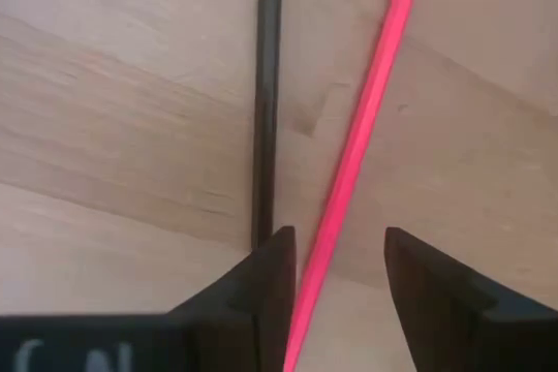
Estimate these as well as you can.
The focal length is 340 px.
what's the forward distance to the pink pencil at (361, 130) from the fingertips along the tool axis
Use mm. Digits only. 27
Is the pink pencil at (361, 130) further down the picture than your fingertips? no
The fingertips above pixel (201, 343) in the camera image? yes
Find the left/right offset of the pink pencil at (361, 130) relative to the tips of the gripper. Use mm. right 5
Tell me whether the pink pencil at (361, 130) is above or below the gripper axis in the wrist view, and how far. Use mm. up 32
